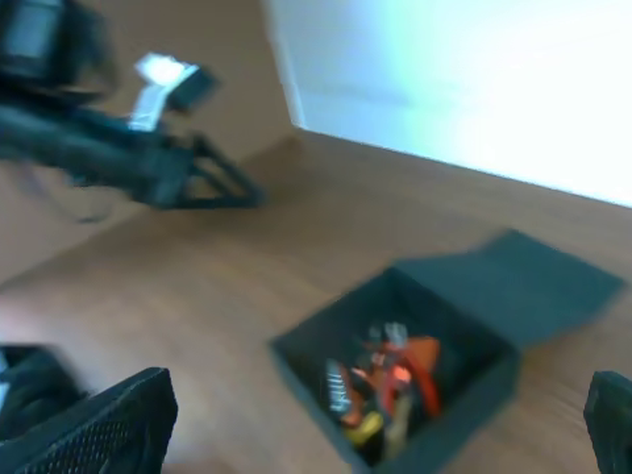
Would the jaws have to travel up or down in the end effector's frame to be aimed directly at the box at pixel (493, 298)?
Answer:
It's down in the gripper's frame.
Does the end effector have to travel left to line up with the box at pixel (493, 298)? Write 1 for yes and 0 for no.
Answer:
0
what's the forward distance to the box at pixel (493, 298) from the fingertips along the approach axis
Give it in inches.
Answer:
About 13.7in along the axis.
